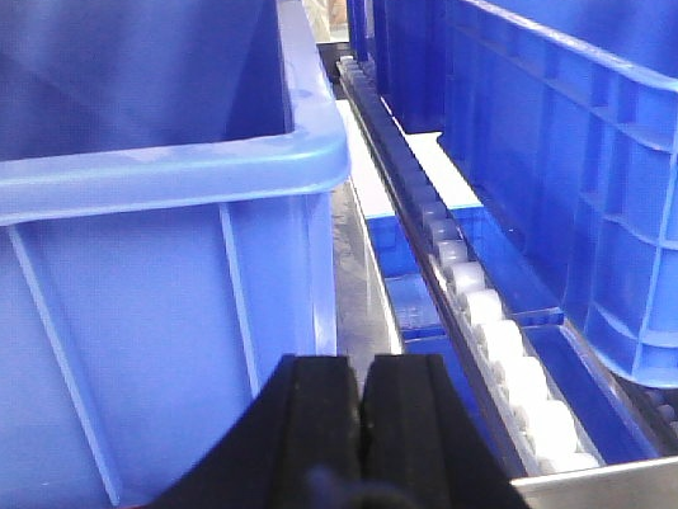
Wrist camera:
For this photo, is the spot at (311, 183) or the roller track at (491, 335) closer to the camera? spot at (311, 183)
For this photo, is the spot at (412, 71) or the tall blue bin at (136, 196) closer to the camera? tall blue bin at (136, 196)
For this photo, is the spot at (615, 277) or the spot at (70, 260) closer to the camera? spot at (70, 260)
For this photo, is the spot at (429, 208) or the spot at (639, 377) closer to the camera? spot at (639, 377)
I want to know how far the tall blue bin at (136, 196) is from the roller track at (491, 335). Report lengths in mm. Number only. 242
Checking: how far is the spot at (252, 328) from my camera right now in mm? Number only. 239
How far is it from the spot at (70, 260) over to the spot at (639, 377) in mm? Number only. 278
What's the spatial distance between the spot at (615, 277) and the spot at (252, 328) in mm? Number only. 202
